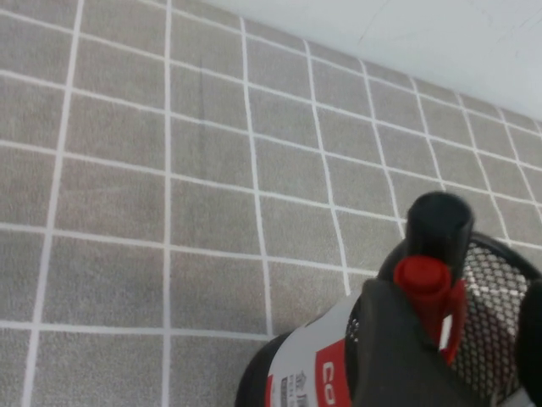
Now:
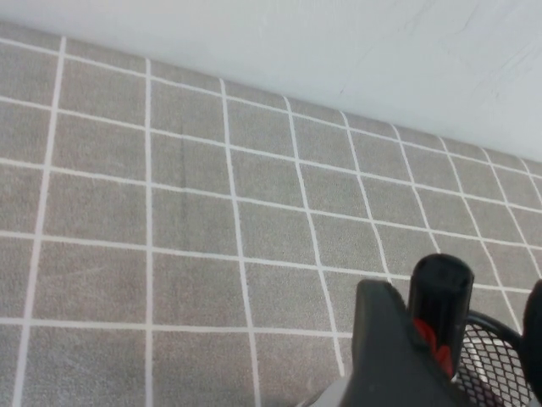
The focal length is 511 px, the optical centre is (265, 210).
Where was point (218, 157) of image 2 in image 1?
[237, 93]
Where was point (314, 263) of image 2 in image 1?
[327, 202]
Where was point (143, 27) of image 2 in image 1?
out of view
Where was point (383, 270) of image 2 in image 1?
[393, 215]
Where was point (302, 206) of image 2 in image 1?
[317, 147]
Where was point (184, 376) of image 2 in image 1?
[199, 295]
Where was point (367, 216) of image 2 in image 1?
[381, 162]
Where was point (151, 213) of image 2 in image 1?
[169, 141]
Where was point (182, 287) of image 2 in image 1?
[199, 213]
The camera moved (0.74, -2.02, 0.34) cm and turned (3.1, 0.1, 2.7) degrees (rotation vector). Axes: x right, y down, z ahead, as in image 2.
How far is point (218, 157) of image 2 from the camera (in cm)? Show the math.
In image 1: (237, 93)
Lens distortion: small
With the camera's turn undone = (237, 93) rotated by (-3.1, -0.1, -2.7) degrees = (232, 123)
Disparity in y = 123 - 157 = -34 px
Pixels from centre = 123 - 210 = -87 px
Depth = (focal length · move down - pixels from centre · move ahead) / disparity = (511 · (-2.02) - (-87) · 0.34) / (-34) = (-1032.22 - (-29.58)) / (-34) = -1002.64 / (-34) = 29.5 cm
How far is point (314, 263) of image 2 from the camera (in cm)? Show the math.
In image 1: (327, 202)
Lens distortion: small
With the camera's turn undone = (327, 202) rotated by (-3.1, -0.1, -2.7) degrees = (326, 227)
Disparity in y = 227 - 263 = -36 px
Pixels from centre = 227 - 210 = 17 px
Depth = (focal length · move down - pixels from centre · move ahead) / disparity = (511 · (-2.02) - 17 · 0.34) / (-36) = (-1032.22 - 5.78) / (-36) = -1038 / (-36) = 28.8 cm
